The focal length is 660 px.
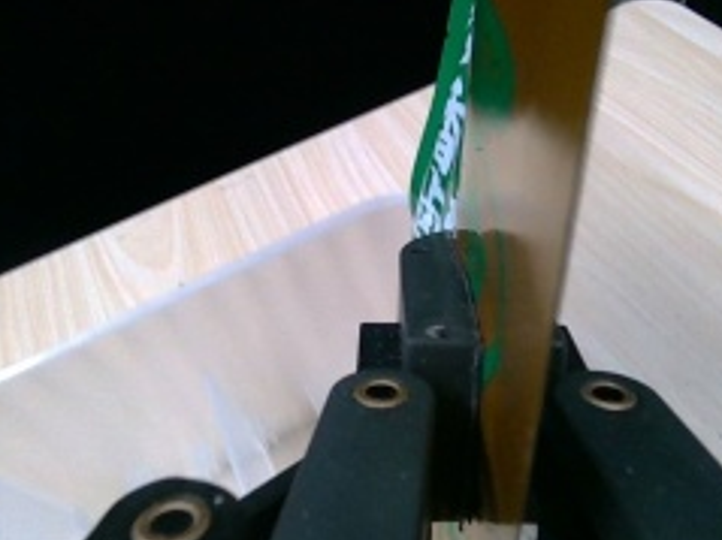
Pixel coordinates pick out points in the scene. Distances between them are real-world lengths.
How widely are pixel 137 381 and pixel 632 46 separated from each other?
0.338m

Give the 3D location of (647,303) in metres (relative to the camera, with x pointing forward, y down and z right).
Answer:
(0.281, 0.014, 0.125)

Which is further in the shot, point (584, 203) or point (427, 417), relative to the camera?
point (584, 203)

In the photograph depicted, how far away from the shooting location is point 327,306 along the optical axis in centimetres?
24.1

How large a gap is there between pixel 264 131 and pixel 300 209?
507 millimetres

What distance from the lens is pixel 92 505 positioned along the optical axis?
0.258 m

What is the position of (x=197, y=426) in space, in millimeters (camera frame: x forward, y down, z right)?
(253, 59, -61)

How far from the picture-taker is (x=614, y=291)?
0.945 feet

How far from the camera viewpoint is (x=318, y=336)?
0.815 feet

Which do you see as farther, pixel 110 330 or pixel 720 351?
pixel 720 351

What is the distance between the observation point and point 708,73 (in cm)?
36.0

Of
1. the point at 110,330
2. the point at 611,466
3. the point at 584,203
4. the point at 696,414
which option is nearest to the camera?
the point at 611,466

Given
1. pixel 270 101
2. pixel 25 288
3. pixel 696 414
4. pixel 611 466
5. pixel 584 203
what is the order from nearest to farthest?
pixel 611 466, pixel 696 414, pixel 584 203, pixel 25 288, pixel 270 101

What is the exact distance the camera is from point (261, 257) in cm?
21.6

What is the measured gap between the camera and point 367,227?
224mm

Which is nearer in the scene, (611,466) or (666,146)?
(611,466)

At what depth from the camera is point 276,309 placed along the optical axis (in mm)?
230

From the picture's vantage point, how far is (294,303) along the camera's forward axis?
23.3cm

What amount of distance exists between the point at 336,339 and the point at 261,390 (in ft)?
0.113

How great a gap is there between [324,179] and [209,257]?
76 mm

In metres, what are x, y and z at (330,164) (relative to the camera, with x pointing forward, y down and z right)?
(0.374, -0.060, -0.017)

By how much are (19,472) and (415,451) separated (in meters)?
0.213

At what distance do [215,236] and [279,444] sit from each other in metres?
0.129
